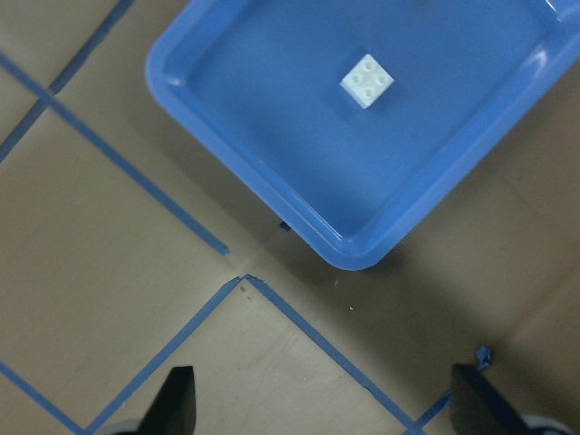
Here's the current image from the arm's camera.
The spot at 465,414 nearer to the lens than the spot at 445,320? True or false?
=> true
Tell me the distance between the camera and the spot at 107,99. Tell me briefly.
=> 387 mm or so.
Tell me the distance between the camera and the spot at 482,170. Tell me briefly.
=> Estimated at 398 mm.
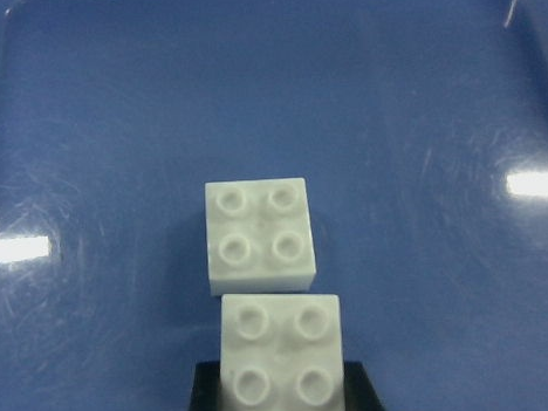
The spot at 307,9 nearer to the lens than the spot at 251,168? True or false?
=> false
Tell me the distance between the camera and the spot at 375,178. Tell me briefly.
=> 200 mm or so.
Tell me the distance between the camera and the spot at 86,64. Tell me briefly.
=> Estimated at 211 mm.
